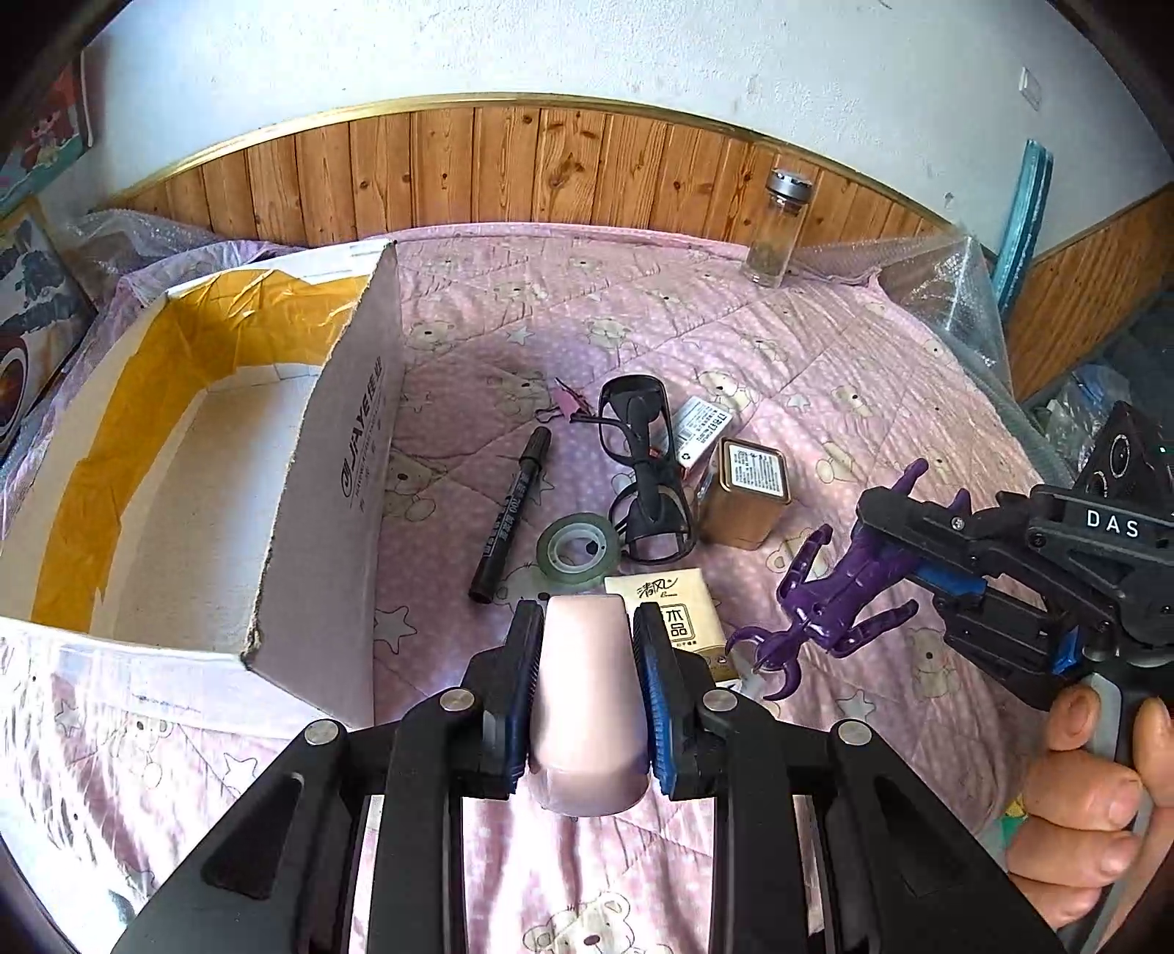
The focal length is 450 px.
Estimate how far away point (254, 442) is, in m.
0.286
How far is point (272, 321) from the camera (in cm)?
29.0
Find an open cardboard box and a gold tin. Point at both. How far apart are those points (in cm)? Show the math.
Open cardboard box: pixel (221, 456), depth ≈ 27.2 cm
Gold tin: pixel (744, 500), depth ≈ 25.2 cm
Offset in the image plane ≈ 38.6 cm
Depth offset = 27.2 − 25.2 = 2.0 cm
Distance = √(offset in the image plane² + depth offset²) = √(38.6² + 2.0²) = 38.7 cm
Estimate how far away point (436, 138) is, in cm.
45.7
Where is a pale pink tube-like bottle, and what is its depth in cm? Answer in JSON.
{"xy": [590, 705], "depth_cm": 8.3}
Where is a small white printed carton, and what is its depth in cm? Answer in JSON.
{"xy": [700, 426], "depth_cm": 32.6}
